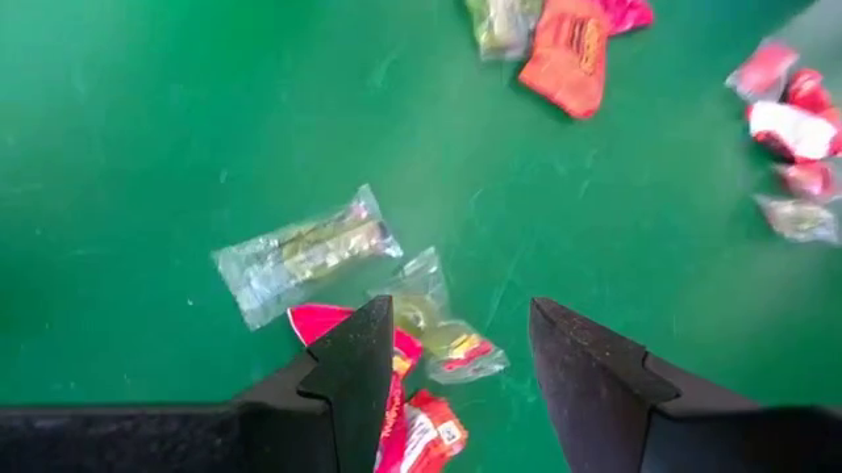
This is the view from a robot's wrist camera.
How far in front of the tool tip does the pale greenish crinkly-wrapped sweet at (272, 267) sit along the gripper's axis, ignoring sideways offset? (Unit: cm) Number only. 8.0
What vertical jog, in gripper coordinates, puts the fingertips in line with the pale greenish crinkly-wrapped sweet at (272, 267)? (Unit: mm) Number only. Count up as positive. -22
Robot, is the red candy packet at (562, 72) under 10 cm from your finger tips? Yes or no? No.
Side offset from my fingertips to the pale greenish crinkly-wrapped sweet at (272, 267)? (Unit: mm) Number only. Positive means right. -79
